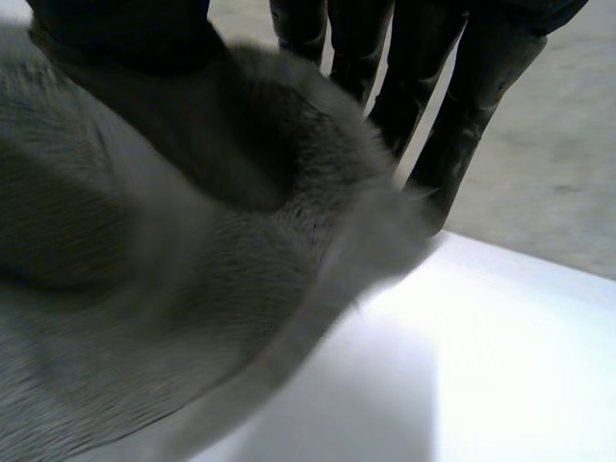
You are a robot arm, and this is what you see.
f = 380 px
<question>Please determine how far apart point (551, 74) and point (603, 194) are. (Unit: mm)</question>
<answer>183mm</answer>
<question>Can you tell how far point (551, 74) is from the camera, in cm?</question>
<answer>I'd say 51.5cm.</answer>
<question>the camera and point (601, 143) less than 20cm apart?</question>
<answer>no</answer>
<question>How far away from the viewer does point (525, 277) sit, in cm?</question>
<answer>Depth: 47.2cm.</answer>
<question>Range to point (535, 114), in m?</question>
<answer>Somewhere near 0.531m.</answer>
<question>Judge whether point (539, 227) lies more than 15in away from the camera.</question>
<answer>yes</answer>
